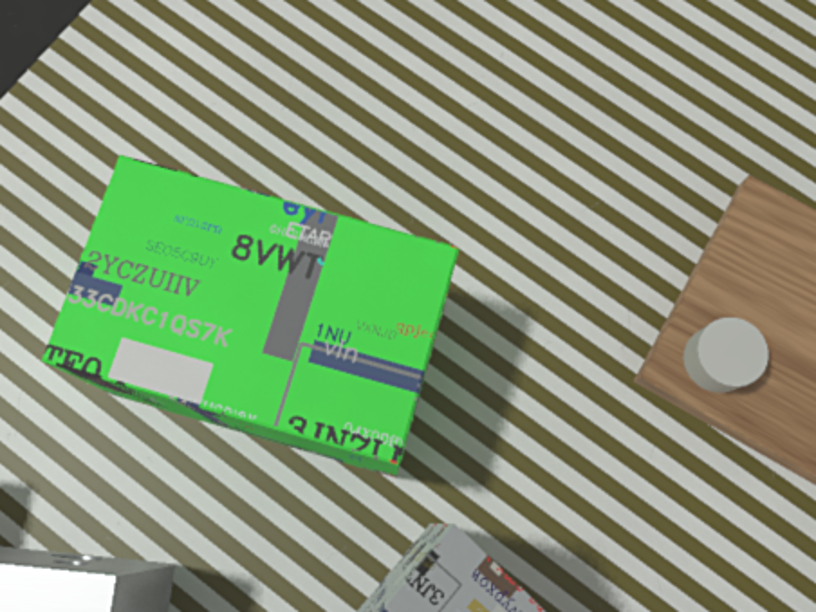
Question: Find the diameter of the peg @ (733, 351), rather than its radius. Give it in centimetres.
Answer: 2.3 cm.

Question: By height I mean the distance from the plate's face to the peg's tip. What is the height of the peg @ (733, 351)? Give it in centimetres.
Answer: 1.5 cm.

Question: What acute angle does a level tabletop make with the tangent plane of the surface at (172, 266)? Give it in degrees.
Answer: 0°.

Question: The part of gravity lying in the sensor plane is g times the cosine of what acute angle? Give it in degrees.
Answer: 77°.

